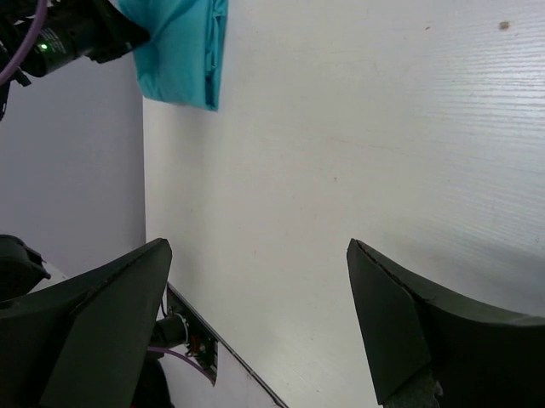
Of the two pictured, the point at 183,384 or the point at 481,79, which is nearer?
the point at 481,79

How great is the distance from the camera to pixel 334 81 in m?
0.345

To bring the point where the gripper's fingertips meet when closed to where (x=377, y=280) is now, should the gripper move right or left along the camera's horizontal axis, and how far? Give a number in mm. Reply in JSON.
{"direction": "right", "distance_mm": 41}

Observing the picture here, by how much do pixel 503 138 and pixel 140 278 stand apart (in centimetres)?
25.5

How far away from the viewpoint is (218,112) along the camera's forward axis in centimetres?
52.2

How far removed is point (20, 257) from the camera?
1.437 ft

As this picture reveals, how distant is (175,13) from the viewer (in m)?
0.500

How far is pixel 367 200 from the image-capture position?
13.05 inches

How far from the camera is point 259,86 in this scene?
0.437 meters

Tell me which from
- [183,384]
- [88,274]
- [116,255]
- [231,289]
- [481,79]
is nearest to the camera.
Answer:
[88,274]

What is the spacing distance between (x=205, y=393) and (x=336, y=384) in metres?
0.408

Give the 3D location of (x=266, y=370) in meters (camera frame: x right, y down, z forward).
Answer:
(-0.009, 0.246, 0.506)

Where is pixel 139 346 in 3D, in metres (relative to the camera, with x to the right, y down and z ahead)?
(-0.047, 0.048, 0.116)

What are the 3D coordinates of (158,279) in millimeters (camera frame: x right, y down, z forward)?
(-46, 28, 135)

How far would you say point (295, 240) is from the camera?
0.422 metres

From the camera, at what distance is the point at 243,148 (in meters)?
0.483

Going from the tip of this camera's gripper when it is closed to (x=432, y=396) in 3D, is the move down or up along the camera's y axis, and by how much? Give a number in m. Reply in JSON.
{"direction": "down", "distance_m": 0.026}

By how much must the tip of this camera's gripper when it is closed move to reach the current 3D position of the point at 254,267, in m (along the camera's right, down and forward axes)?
(-0.021, 0.070, 0.349)

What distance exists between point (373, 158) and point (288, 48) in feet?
0.575

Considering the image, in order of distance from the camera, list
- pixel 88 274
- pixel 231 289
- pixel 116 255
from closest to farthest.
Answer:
pixel 88 274 → pixel 231 289 → pixel 116 255

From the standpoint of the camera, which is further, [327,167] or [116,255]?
[116,255]

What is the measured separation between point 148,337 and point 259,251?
358 mm

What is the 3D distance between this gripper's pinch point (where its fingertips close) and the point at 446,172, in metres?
0.197

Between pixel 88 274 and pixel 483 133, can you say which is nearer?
pixel 88 274

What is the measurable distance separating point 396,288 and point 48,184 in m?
0.835

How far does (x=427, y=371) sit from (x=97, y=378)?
3.28 inches

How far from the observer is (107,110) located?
0.763 meters
